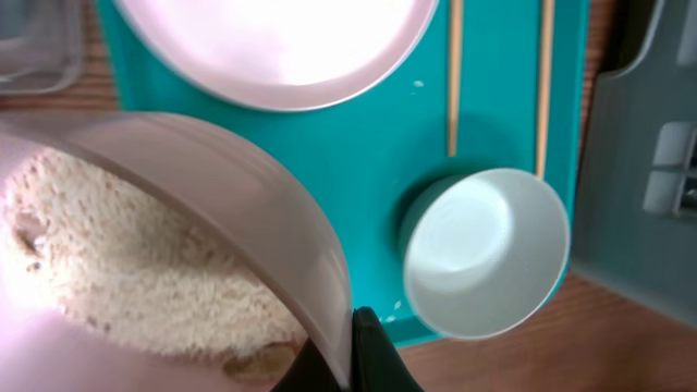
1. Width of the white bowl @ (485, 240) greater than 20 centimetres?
No.
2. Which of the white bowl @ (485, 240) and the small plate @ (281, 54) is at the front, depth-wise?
The small plate.
